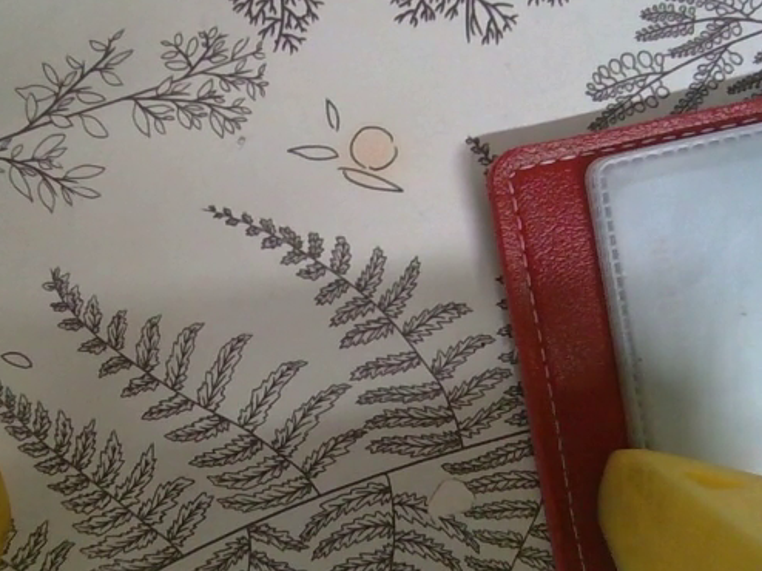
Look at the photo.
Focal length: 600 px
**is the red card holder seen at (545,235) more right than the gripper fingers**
yes

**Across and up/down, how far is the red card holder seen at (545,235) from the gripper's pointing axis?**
Right by 3.8cm / up by 3.5cm.

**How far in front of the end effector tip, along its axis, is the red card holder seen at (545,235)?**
Roughly 1.7cm.

